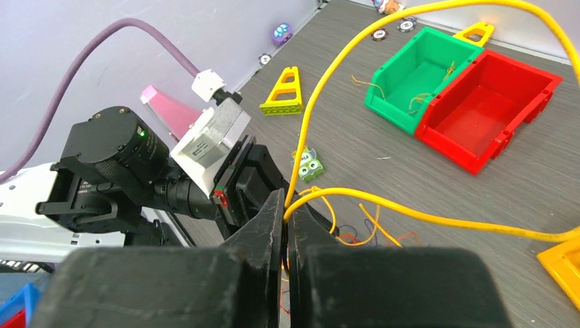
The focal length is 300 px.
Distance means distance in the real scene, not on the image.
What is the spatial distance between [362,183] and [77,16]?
1.991ft

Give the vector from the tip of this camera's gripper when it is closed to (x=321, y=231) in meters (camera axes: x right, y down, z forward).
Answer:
(0.013, 0.004, -0.056)

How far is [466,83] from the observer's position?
1.677ft

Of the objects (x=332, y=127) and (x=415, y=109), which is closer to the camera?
(x=415, y=109)

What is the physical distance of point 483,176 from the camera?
480 millimetres

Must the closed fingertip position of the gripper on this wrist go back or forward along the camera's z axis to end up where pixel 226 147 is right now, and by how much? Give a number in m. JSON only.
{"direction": "forward", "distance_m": 0.059}

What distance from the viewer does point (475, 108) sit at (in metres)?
0.534

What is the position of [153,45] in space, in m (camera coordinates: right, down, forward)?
(-0.306, -0.265, 0.650)

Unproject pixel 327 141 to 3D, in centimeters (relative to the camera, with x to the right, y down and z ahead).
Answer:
(7.5, -5.0, 61.4)

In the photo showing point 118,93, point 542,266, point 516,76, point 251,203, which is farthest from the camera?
point 118,93

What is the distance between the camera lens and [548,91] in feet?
1.410

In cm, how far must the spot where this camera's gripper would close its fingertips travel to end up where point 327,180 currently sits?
43.0

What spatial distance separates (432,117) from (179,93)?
0.592 metres

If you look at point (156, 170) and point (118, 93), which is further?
point (118, 93)

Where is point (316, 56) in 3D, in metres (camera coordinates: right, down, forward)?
(0.062, -0.273, 0.742)

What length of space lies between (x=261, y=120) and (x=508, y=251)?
0.530 m

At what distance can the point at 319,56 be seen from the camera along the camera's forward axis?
0.738 metres

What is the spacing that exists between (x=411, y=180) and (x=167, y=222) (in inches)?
20.35

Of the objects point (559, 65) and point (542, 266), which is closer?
point (542, 266)

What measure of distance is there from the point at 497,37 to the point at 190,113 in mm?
650

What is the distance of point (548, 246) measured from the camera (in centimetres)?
40.9

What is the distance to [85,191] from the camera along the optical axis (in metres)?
0.283

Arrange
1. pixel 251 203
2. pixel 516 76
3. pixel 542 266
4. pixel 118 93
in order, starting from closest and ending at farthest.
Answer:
pixel 251 203 < pixel 542 266 < pixel 516 76 < pixel 118 93

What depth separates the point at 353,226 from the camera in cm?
51.5

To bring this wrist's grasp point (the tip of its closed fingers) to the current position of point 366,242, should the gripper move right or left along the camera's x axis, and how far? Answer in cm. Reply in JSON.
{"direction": "right", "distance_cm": 12.9}

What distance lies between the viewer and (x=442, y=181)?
499mm

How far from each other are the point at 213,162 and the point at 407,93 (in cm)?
49.8
